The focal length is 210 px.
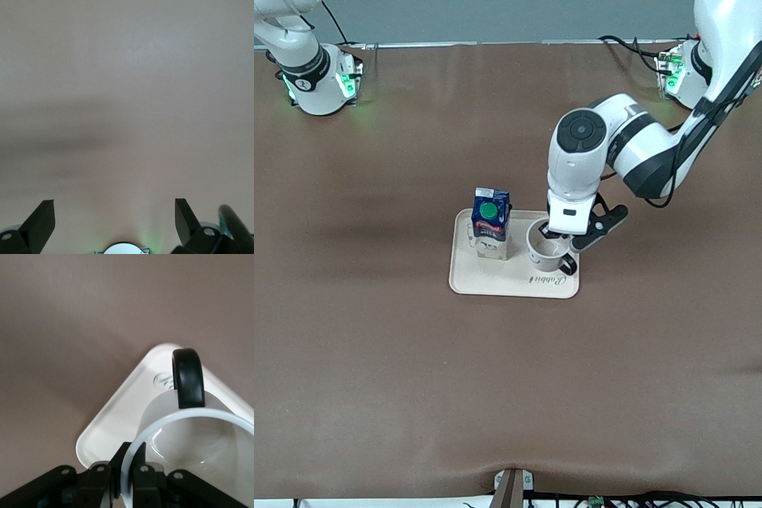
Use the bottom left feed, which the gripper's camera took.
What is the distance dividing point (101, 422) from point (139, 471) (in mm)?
192

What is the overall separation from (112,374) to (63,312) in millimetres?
112

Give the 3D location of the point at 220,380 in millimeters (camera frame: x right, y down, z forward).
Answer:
(135, 0, 286)

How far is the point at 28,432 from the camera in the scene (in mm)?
322

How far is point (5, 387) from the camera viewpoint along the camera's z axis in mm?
319

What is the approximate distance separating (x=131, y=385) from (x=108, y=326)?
0.090 metres

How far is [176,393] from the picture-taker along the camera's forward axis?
168 mm

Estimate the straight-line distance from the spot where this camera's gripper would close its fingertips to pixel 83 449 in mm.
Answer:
162

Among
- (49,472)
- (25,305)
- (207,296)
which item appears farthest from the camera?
(25,305)

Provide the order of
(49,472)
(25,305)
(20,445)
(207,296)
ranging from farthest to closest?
(20,445) > (25,305) > (207,296) > (49,472)

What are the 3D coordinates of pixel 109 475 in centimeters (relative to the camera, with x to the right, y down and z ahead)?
(-0.9, 5.0, 10.9)

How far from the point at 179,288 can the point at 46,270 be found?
0.186m

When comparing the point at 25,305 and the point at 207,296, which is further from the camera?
the point at 25,305

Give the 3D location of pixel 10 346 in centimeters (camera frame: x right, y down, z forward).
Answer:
(-16.8, -5.0, 31.2)

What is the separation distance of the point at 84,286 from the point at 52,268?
0.166ft

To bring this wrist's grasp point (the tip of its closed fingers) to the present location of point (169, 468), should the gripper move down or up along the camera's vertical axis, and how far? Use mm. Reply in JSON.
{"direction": "down", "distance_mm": 25}

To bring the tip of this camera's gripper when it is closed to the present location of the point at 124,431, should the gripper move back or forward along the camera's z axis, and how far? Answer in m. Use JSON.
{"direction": "forward", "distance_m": 0.138}

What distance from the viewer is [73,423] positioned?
1.030ft

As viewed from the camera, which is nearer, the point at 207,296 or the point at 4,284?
the point at 207,296

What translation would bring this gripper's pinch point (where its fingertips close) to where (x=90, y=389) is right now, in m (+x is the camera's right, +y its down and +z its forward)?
(-0.056, -0.052, 0.143)

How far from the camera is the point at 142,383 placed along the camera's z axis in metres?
0.293

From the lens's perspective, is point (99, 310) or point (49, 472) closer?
point (49, 472)

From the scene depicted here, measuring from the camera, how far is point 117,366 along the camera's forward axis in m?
0.299

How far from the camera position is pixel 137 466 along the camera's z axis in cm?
12.2

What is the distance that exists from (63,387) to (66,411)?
36mm

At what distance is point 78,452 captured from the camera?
0.994ft

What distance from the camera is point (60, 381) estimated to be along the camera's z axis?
1.016ft
